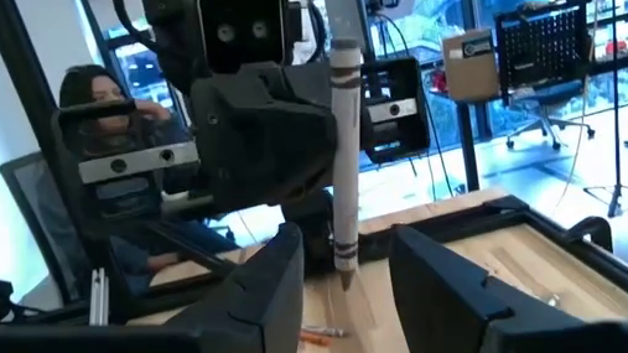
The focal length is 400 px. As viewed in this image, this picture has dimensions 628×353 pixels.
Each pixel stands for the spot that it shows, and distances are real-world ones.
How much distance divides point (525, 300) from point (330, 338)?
516mm

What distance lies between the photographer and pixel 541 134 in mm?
3544

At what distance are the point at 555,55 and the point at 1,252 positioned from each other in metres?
3.38

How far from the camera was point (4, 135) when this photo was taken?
2567 millimetres

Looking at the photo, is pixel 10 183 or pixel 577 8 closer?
pixel 10 183

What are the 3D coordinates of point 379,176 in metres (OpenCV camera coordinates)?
(0.573, -0.001, 3.502)

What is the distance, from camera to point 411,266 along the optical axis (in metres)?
0.09

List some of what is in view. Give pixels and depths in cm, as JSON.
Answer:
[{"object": "crayon", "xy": [342, 161], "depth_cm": 13.4}]

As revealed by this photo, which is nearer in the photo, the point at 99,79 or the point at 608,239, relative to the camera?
the point at 608,239

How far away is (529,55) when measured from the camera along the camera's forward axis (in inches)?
82.37

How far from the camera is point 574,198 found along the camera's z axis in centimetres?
248.8

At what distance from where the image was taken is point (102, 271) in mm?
679

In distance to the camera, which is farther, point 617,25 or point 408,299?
point 617,25

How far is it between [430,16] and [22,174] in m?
3.24

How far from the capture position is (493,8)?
3490mm

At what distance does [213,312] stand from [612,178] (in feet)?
10.49

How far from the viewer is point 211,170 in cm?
17.0

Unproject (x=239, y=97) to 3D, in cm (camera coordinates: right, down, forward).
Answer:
(-3.1, -3.3, 16.7)
